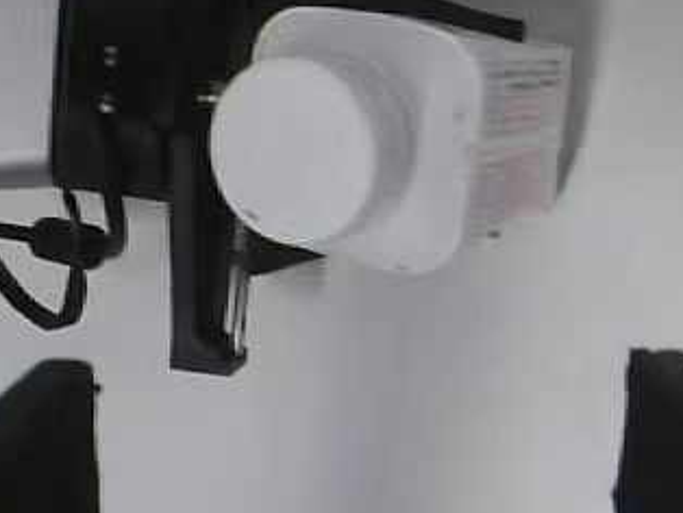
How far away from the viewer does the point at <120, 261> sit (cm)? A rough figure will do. About 40 centimeters.
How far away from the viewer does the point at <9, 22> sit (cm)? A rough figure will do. About 23 centimeters.
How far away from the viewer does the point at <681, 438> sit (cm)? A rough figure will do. About 10 centimeters.
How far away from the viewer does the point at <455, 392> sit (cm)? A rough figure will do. About 35 centimeters.
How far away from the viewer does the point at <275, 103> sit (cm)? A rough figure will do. About 22 centimeters.
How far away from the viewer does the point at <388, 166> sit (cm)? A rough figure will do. About 22 centimeters.
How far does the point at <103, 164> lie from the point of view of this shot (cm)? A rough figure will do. It's roughly 29 centimeters from the lens.
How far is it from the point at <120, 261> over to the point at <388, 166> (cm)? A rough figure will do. approx 21 centimeters
